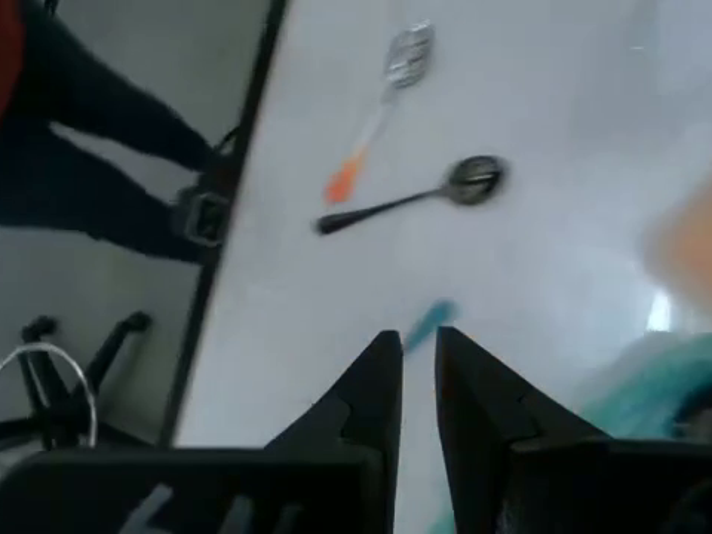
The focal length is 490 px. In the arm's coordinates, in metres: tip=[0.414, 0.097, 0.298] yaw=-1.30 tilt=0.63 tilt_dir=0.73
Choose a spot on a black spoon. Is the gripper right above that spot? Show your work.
Black spoon: pixel (475, 177)
Where the gripper would land: (495, 364)
Gap right in the picture ~ -0.009 m
Gap up in the picture ~ 0.157 m
Picture right, in the arm's axes = (cos(yaw), sin(yaw)) = (cos(-1.30), sin(-1.30)) = (0.267, -0.964)
Picture up, in the arm's axes = (-sin(yaw), cos(yaw)) = (0.964, 0.267)
Move = gap right * picture right + gap up * picture up = -0.009 * (0.267, -0.964) + 0.157 * (0.964, 0.267) = (0.149, 0.051) m
New position = tip + move = (0.414, 0.097) + (0.149, 0.051) = (0.563, 0.148) m
Distance to move = sqrt(0.149**2 + 0.051**2) = 0.157 m
Lined up (within 0.02 m)? 0.157 >= 0.02, so no
